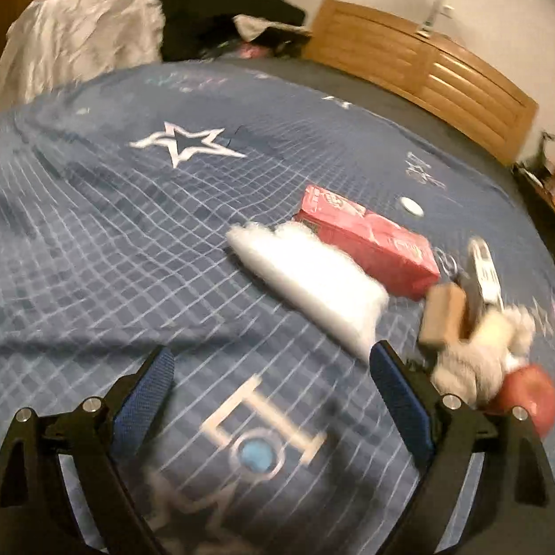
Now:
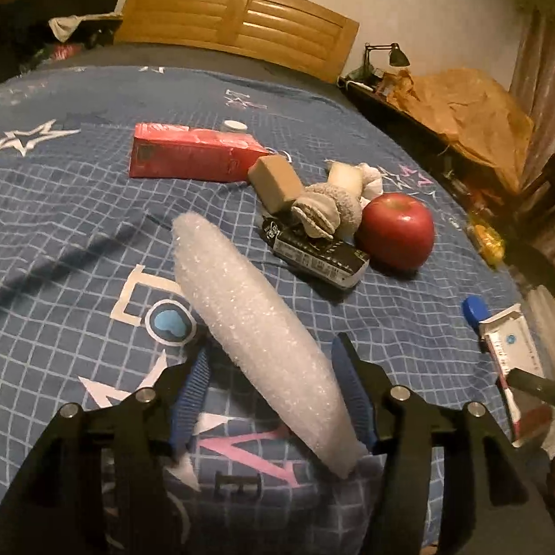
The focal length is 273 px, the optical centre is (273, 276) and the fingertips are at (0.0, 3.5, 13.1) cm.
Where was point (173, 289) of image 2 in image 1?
[277, 421]
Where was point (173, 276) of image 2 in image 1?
[284, 406]
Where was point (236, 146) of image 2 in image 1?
[409, 258]
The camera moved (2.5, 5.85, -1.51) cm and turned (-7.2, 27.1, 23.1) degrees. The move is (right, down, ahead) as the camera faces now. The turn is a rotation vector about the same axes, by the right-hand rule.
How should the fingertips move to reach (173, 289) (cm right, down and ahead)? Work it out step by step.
Same point in image 1: (277, 421)
Lens distortion: too large to triangulate
Estimated depth ≈ 15.0 cm
Right of the camera ≈ -5.8 cm
Down from the camera ≈ 0.8 cm
From the fingertips = (right, down, depth) − fingertips = (-5.8, 0.8, 15.0) − (0.0, 3.5, 13.1) = (-5.8, -2.7, 1.9) cm
Between the fingers? no
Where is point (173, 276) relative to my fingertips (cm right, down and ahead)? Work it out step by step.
Same point in image 1: (284, 406)
Lens distortion: small
With the camera's turn undone = (284, 406) rotated by (7.2, -27.1, -23.1) degrees = (200, 383)
Disparity in y = 383 − 276 = 107 px
Pixels from centre = 383 − 276 = 107 px
Depth = (focal length × move down − pixels from centre × move ahead) ÷ disparity = (273 × 5.85 − 107 × (-1.51)) ÷ 107 = (1597.05 − (-161.57)) ÷ 107 = 1758.62 ÷ 107 = 16.4 cm
Right of the camera ≈ -6.3 cm
Down from the camera ≈ 0.0 cm
From the fingertips = (right, down, depth) − fingertips = (-6.3, 0.0, 16.4) − (0.0, 3.5, 13.1) = (-6.3, -3.5, 3.3) cm
Between the fingers? no
